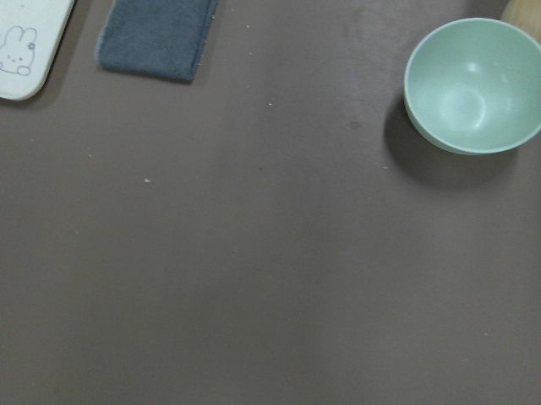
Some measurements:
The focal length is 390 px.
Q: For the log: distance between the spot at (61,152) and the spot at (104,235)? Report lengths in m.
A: ~0.115 metres
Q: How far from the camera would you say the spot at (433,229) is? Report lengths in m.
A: The camera is 0.392 metres from the spot at (433,229).
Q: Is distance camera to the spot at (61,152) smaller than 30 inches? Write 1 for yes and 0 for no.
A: 1
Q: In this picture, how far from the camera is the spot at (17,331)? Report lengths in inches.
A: Roughly 16.5 inches.
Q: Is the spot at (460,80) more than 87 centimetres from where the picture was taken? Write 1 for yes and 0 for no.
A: 0
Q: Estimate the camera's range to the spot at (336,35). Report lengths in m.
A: 0.440 metres from the camera.
